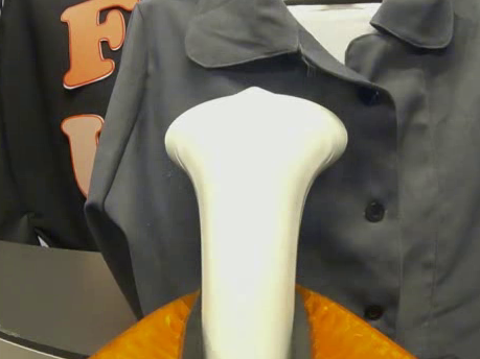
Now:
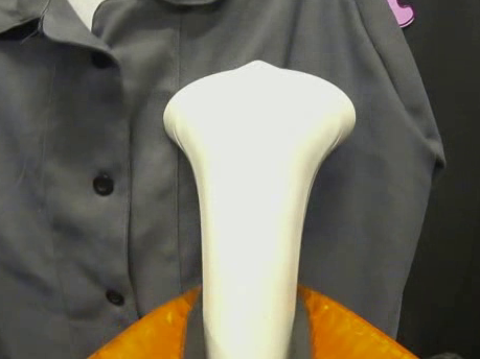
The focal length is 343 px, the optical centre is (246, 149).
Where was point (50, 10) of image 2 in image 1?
[305, 45]
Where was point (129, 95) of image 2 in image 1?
[399, 129]
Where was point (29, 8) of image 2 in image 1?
[276, 41]
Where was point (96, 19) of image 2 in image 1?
[351, 57]
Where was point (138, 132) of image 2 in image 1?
[403, 161]
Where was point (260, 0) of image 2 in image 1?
[472, 44]
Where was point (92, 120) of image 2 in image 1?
[366, 152]
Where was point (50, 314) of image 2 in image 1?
hidden
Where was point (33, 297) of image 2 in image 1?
hidden
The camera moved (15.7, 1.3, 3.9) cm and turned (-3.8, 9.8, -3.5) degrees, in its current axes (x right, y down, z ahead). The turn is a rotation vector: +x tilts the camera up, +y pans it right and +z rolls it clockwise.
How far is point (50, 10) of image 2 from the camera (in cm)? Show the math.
Same point in image 1: (305, 45)
Lens distortion: too large to triangulate
Depth ≈ 21.3 cm
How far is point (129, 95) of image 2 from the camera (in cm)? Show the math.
Same point in image 1: (399, 129)
Lens distortion: too large to triangulate
Depth ≈ 22.6 cm
